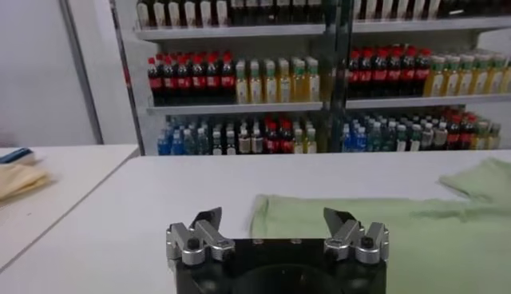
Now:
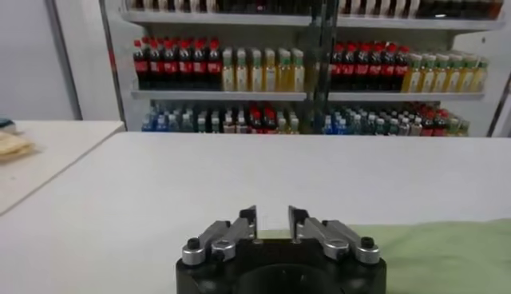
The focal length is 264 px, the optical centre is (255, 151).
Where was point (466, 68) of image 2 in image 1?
[494, 68]
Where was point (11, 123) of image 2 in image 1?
[29, 152]
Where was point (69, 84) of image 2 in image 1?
[88, 102]
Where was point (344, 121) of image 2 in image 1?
[363, 128]
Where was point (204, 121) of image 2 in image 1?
[219, 134]
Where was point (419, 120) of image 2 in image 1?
[444, 124]
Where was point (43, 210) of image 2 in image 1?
[55, 253]
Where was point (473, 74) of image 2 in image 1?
[503, 74]
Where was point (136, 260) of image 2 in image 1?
out of view
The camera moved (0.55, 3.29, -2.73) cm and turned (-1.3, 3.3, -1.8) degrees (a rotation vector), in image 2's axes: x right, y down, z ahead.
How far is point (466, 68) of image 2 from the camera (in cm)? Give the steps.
Same point in image 1: (494, 68)
Lens distortion: small
With the camera's turn undone = (494, 68) rotated by (1.3, -3.3, 1.8) degrees = (472, 73)
Parallax in x = 472 − 466 = 6 px, too small to triangulate
Depth by eye ≈ 138.3 cm
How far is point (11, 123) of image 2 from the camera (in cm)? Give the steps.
Same point in image 1: (29, 152)
Lens distortion: small
With the camera's turn undone = (29, 152) rotated by (1.3, -3.3, 1.8) degrees = (1, 138)
Parallax in y = 138 − 123 = 15 px
Pixels from centre = 138 − 151 = -13 px
Depth = (focal length × move down − pixels from centre × move ahead) / parallax = (264 × 3.29 − (-13) × (-2.73)) / 15 = (868.56 − 35.49) / 15 = 833.07 / 15 = 55.5 cm
